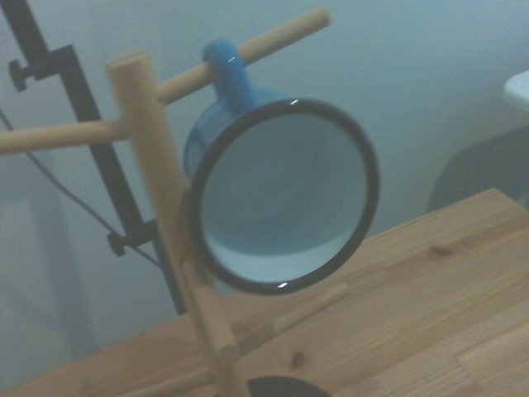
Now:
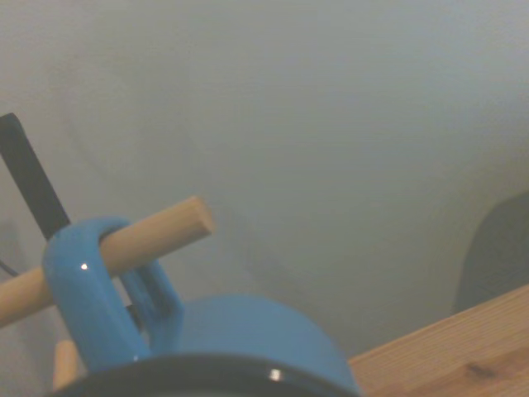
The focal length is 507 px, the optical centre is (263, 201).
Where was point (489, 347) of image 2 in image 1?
[447, 236]
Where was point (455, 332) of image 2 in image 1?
[421, 228]
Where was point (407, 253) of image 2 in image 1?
[379, 193]
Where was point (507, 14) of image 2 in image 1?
out of view
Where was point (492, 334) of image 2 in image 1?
[449, 228]
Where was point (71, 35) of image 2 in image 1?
out of view
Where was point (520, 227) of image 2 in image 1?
[474, 175]
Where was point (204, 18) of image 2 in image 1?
out of view
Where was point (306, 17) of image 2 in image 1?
out of view
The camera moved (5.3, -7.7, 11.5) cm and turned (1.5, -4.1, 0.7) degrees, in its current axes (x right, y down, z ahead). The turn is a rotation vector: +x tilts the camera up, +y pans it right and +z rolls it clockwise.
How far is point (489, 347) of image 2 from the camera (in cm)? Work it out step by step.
In image 1: (447, 236)
Lens distortion: small
Corrected for the turn = (447, 236) rotated by (-1.5, 4.1, -0.7) degrees = (490, 248)
Disparity in y = 248 - 347 = -99 px
Pixels from centre = 248 - 201 = 47 px
Depth = (focal length × move down - pixels from centre × move ahead) / disparity = (507 × (-7.7) - 47 × 11.5) / (-99) = (-3903.9 - 540.5) / (-99) = -4444.4 / (-99) = 44.9 cm
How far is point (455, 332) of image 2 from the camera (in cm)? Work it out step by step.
In image 1: (421, 228)
Lens distortion: small
Corrected for the turn = (421, 228) rotated by (-1.5, 4.1, -0.7) degrees = (463, 240)
Disparity in y = 240 - 332 = -92 px
Pixels from centre = 240 - 201 = 39 px
Depth = (focal length × move down - pixels from centre × move ahead) / disparity = (507 × (-7.7) - 39 × 11.5) / (-92) = (-3903.9 - 448.5) / (-92) = -4352.4 / (-92) = 47.3 cm
